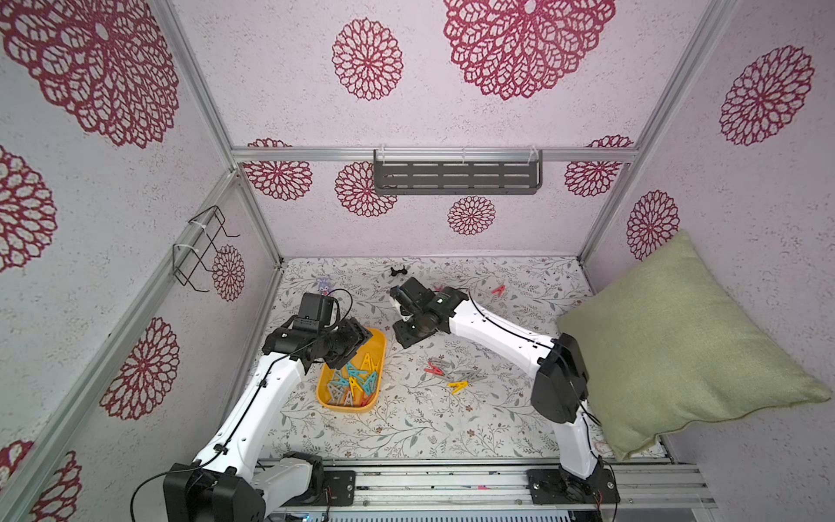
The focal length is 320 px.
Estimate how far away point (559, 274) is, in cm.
119.9
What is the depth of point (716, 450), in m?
0.738
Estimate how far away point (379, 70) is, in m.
0.802
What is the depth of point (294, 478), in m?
0.596
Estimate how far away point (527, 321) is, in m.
1.064
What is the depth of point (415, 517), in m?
0.723
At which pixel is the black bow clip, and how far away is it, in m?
(404, 271), 1.199 m
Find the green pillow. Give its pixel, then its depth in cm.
(666, 341), 70.6 cm
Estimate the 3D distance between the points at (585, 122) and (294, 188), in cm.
89.0
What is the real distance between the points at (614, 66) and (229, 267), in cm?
117.6
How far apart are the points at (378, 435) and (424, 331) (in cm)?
32.6
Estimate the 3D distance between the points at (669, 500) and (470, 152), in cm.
100.3
